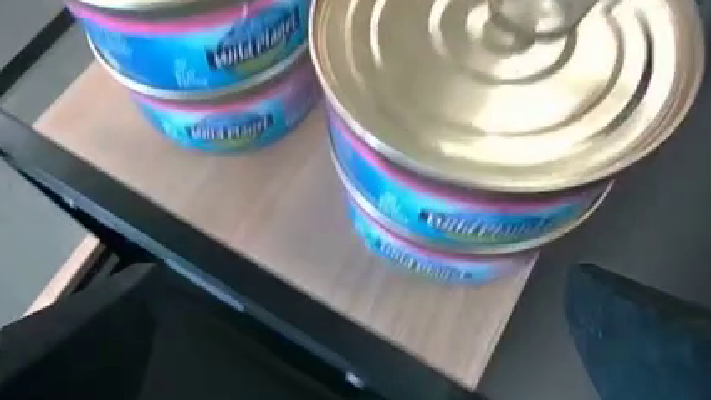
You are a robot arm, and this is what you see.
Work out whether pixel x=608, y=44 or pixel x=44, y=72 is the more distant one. Pixel x=44, y=72.
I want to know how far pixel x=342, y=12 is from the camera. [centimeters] About 13.5 centimetres.
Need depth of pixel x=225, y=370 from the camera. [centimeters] Its depth is about 31.9 centimetres.
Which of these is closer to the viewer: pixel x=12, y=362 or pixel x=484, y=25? Pixel x=12, y=362 sits closer.
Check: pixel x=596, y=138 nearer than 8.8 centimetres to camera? No
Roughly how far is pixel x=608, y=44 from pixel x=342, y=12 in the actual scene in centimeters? It's about 6.3 centimetres.
